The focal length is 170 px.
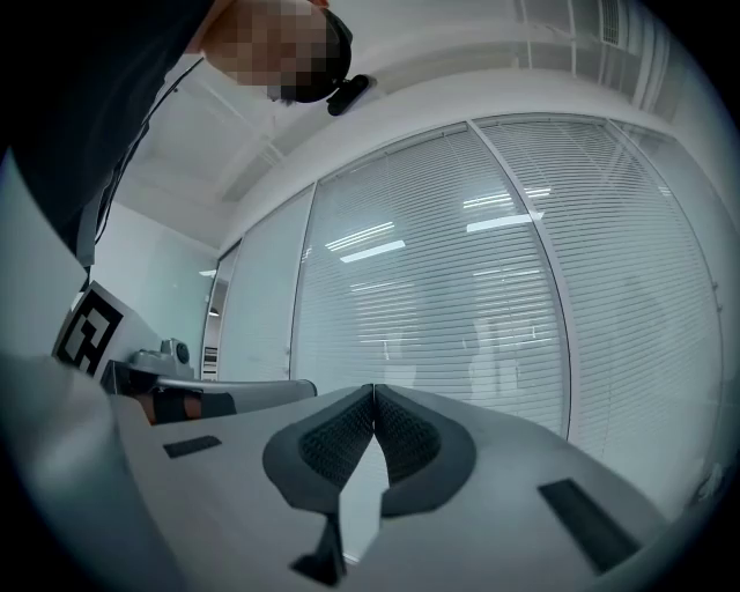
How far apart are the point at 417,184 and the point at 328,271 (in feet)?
1.89

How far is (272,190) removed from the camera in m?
1.54

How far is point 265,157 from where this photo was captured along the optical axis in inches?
65.62

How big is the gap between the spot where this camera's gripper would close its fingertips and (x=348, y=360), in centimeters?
56.2

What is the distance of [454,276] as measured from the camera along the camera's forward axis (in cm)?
53.5

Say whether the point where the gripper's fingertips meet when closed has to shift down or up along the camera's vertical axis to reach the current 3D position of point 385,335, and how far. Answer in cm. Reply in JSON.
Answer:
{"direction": "down", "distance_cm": 7.9}

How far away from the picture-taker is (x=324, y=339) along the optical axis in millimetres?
706

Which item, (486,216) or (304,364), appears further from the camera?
(304,364)

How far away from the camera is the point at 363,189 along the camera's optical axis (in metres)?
0.86

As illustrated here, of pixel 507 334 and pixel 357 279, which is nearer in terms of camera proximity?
pixel 507 334

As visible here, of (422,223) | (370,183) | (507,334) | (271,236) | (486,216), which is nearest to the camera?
(507,334)

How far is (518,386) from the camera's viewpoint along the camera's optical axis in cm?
37.2

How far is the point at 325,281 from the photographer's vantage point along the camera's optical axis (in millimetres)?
788

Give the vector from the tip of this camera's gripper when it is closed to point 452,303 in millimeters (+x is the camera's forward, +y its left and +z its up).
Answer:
(412, -257, 35)

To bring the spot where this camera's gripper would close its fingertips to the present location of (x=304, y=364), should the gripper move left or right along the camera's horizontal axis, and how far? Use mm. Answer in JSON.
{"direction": "left", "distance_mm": 294}

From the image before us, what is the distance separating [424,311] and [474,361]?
0.21 metres

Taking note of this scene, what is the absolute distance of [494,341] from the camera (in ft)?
1.43

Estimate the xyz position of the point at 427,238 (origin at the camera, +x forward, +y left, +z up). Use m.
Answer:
(0.613, -0.202, 0.218)

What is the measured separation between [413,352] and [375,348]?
13.5cm

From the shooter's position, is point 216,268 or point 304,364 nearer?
point 304,364

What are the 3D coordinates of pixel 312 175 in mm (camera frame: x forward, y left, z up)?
(1192, 479, 981)

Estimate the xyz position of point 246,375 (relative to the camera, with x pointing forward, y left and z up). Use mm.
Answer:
(909, 791, -489)

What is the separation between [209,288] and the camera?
1.79 m

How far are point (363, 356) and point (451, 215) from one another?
0.62 m

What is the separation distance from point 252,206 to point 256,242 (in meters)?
0.83

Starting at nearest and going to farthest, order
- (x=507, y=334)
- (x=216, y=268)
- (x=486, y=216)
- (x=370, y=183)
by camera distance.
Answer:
(x=507, y=334) < (x=486, y=216) < (x=370, y=183) < (x=216, y=268)

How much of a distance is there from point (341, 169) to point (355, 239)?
675 mm
